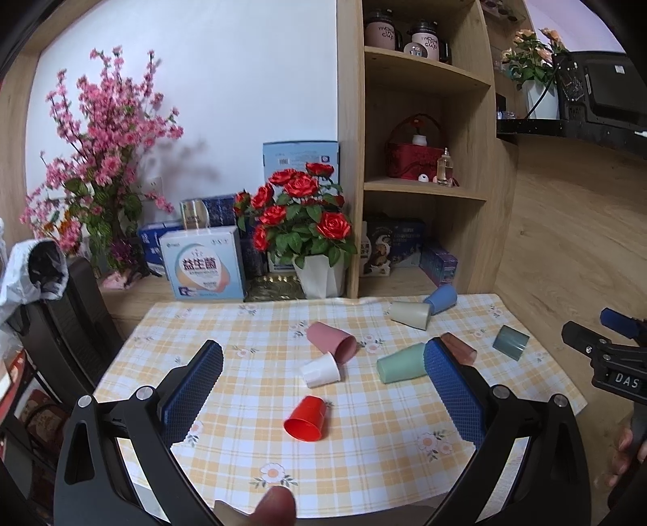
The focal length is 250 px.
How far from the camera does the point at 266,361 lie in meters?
0.532

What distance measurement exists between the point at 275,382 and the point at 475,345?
51.3cm

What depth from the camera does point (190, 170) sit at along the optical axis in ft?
2.898

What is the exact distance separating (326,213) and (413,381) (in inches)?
17.20

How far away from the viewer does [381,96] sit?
782 mm

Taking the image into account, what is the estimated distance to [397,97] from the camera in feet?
2.561

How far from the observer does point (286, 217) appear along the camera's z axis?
1.849ft

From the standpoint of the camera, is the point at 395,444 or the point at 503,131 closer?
the point at 395,444

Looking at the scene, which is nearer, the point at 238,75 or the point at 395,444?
the point at 395,444

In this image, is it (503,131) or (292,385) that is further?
(503,131)

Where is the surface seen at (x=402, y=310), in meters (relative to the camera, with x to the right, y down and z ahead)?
(0.214, 0.110, 0.635)

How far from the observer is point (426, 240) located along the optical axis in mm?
994

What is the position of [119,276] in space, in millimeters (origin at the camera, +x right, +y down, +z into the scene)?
(-966, 39, 899)

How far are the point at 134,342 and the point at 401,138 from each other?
1.128 meters

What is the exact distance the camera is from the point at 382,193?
95.6cm

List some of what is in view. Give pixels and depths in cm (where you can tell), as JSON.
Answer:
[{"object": "green cup", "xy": [400, 363], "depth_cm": 45.5}, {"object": "white cup", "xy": [320, 370], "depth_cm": 45.2}, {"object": "checked tablecloth", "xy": [251, 404], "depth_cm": 42.1}, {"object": "red cup", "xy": [305, 418], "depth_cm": 34.1}, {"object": "pink cup", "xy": [332, 341], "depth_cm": 50.9}, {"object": "black chair", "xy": [68, 323]}]

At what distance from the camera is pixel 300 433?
36.0 cm

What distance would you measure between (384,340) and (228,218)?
24.92 inches
